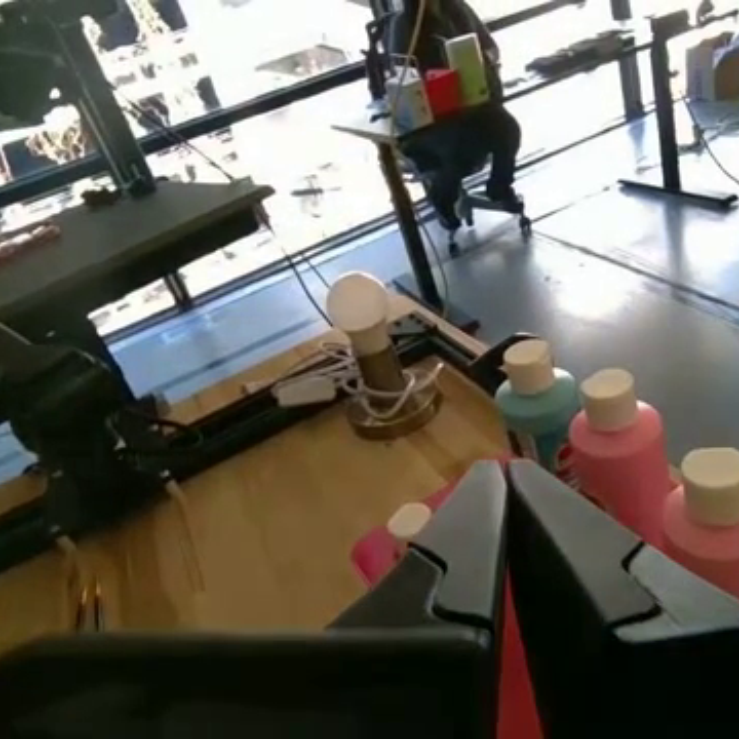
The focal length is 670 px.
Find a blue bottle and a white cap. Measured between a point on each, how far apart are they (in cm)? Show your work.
Blue bottle: at (540, 389), depth ≈ 38.5 cm
White cap: at (717, 469), depth ≈ 26.9 cm
Difference in the image plane ≈ 6.3 cm
Depth difference = 38.5 − 26.9 = 11.6 cm
Total distance = √(difference in the image plane² + depth difference²) = √(6.3² + 11.6²) = 13.2 cm
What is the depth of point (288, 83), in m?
3.454
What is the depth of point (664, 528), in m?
0.291
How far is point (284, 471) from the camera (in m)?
0.642
